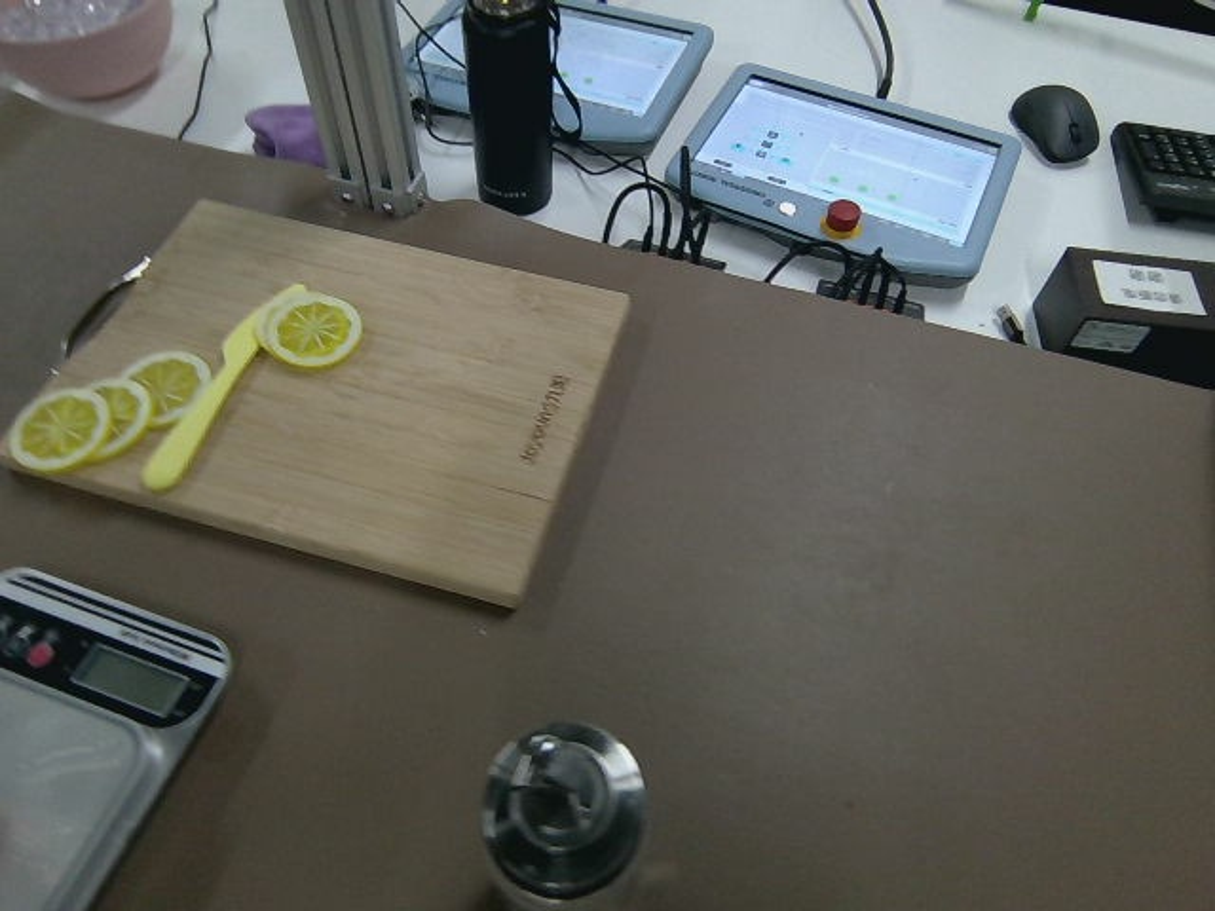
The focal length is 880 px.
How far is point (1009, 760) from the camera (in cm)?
46.0
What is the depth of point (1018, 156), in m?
0.821
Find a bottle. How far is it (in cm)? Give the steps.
Location: (507, 61)
Endpoints: (470, 108), (551, 105)
Apparent size = √((551 - 470)² + (108 - 105)²) = 81 px
True size ≈ 6.6 cm
Distance from the camera = focal length × true size / apparent size = 880 × 6.6 / 81 = 71.7 cm
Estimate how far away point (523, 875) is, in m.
0.347
